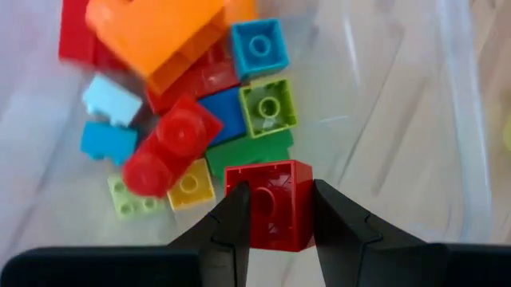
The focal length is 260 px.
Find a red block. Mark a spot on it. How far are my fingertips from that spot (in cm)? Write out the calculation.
Where the fingertips would meet: at (281, 191), depth ~ 11.0 cm
Red block: at (271, 206), depth ~ 9.6 cm
Ahead = object depth - fingertip depth = 9.6 - 11.0 = -1.4 cm
Right of the fingertips ~ -0.5 cm
Down from the fingertips ~ 0.4 cm
Straight-line distance = sqrt(ahead**2 + right**2 + down**2) = sqrt((-1.4)**2 + (-0.5)**2 + 0.4**2) = 1.5 cm
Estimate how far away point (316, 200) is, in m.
0.09
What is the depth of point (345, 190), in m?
0.24
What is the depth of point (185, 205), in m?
0.18
